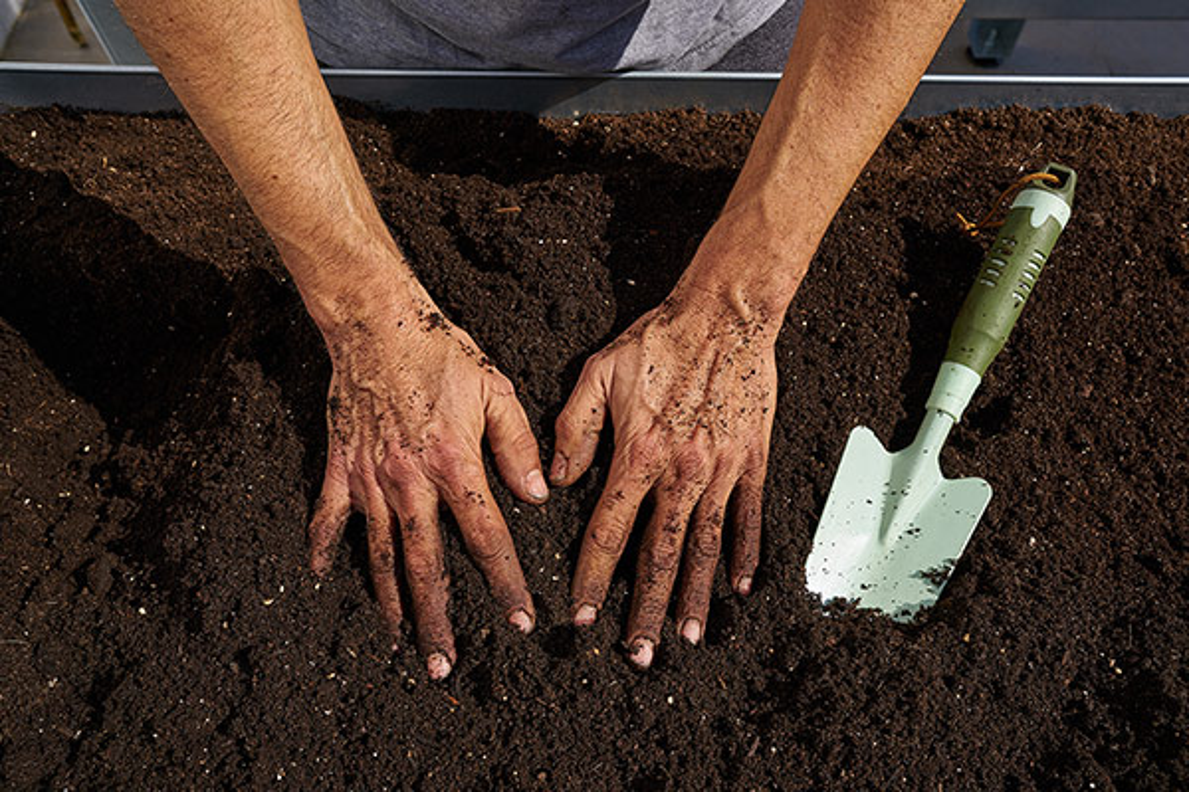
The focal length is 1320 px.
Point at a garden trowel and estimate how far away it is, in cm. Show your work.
Pixel: (908, 486)
Endpoints: (857, 600), (1059, 165)
Span in pixels = sqrt((1059 - 857)**2 + (600 - 165)**2) = 480 px
True span ~ 25.0 cm
Distance = focal length * true span / span in pixels = 1320 * 25.0 / 480 = 68.8 cm
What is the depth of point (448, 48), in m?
0.83
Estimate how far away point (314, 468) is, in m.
0.68
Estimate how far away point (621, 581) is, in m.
0.66
